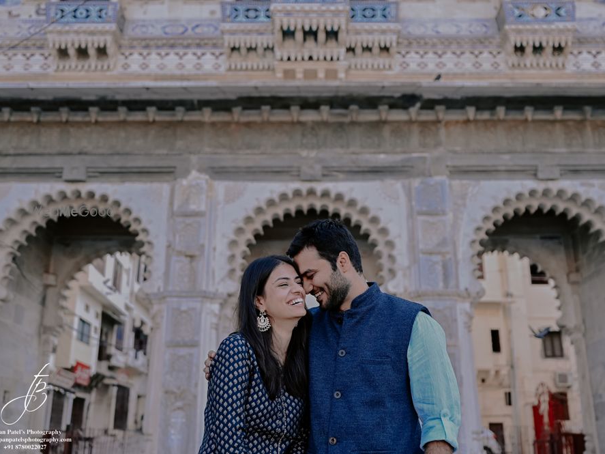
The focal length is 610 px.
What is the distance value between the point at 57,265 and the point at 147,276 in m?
3.31

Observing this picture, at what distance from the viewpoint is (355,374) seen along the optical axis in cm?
214

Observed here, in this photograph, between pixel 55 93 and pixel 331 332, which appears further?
pixel 55 93

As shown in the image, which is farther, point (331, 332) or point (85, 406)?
point (85, 406)

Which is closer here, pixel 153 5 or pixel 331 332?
pixel 331 332

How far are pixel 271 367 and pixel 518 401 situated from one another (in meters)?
18.0

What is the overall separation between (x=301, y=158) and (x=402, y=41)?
358 cm

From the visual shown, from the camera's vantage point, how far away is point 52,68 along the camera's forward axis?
1039 centimetres

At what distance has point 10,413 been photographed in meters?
8.85

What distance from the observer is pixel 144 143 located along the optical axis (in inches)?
334

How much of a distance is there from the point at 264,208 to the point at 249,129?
116 centimetres

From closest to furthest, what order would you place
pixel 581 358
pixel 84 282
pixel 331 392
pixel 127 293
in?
1. pixel 331 392
2. pixel 581 358
3. pixel 84 282
4. pixel 127 293

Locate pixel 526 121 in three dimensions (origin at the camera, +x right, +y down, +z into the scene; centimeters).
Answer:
(308, -145, 837)

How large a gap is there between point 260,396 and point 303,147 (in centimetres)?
647

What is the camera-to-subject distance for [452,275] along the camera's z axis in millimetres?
7656

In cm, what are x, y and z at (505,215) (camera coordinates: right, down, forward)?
(289, -16, 866)

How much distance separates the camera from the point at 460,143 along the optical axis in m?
8.34

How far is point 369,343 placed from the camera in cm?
218

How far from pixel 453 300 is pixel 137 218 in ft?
13.9

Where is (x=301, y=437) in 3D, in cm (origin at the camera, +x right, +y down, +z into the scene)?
(0, 78, 226)

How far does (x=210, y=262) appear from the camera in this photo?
7913mm

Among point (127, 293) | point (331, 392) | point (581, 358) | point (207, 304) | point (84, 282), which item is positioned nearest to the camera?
point (331, 392)

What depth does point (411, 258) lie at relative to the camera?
308 inches
